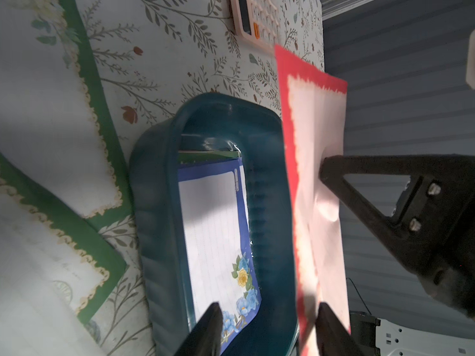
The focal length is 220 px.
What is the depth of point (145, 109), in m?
0.17
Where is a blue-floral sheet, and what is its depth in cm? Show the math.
Pixel: (213, 231)
Edges: (208, 163), (232, 339)
Size in the image = √((232 - 208)² + (339 - 163)²) = 178 px
Real size ≈ 16.6 cm
Distance = focal length · real size / size in the image = 220 · 16.6 / 178 = 20.5 cm
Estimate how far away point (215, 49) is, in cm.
23.3
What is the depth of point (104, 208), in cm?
14.2
